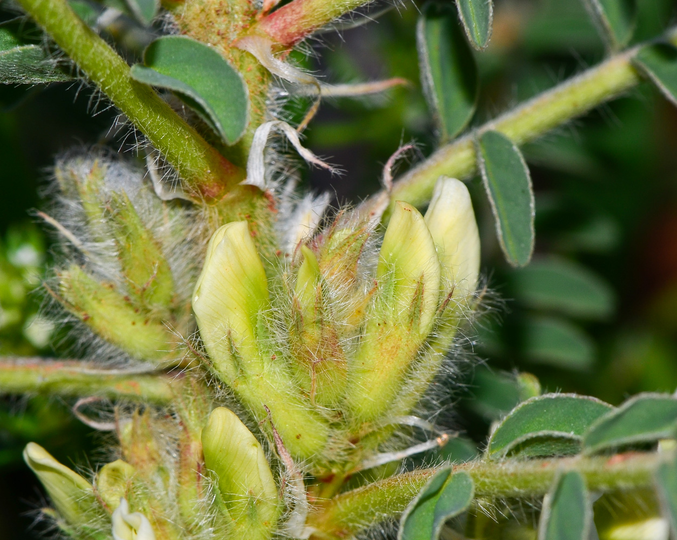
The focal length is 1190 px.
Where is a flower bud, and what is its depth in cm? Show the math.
Position in the image: (248, 339)
Opposite edges: (211, 237), (296, 454)
Size in the image = sqrt((296 - 211)**2 + (454 - 237)**2) = 233 px
True size ~ 2.0 cm
Depth = focal length * true size / size in the image = 1190 * 2.0 / 233 = 10.2 cm
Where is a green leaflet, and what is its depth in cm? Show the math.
Position in the image: (508, 195)
Opposite edges: (494, 131), (524, 265)
Size in the image = sqrt((524 - 494)**2 + (265 - 131)**2) = 137 px
True size ~ 1.4 cm
Depth = focal length * true size / size in the image = 1190 * 1.4 / 137 = 12.2 cm
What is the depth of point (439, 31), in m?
0.13
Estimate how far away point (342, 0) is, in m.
0.11
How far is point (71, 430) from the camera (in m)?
0.14
